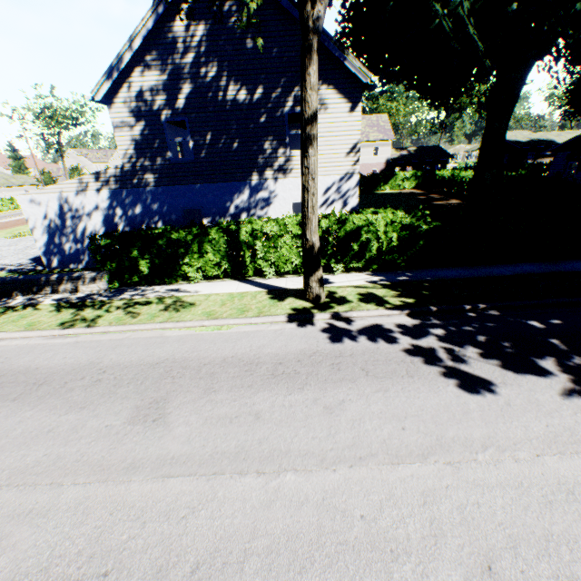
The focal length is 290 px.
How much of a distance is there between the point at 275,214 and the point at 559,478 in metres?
12.1

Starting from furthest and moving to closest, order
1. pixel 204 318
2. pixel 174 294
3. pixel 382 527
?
1. pixel 174 294
2. pixel 204 318
3. pixel 382 527

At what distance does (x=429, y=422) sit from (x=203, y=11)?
14.6 m

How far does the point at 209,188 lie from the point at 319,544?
502 inches

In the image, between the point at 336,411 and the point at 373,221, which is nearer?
the point at 336,411

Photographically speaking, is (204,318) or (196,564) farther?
(204,318)

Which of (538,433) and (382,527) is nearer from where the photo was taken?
(382,527)

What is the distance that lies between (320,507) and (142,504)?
2.38 metres

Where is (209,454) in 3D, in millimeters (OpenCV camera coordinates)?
(-1259, 2538, 4500)

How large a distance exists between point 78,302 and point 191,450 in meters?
8.22

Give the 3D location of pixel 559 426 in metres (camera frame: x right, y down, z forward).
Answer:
(4.25, 2.14, 4.59)

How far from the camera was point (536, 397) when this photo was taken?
5160mm

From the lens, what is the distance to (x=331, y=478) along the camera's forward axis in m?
4.04

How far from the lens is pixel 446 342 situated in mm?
6832

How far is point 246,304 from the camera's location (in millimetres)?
9117

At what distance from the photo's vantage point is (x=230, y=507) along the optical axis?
3.78 m

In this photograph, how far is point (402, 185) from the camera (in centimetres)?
3941

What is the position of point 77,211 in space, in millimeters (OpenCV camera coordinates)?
(-9681, -3571, 13211)

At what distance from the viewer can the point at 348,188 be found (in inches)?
513

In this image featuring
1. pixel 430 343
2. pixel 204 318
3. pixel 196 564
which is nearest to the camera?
pixel 196 564

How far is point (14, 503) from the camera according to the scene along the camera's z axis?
13.1ft

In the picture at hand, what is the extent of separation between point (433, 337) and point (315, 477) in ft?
15.0

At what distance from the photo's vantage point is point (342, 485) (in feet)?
13.0
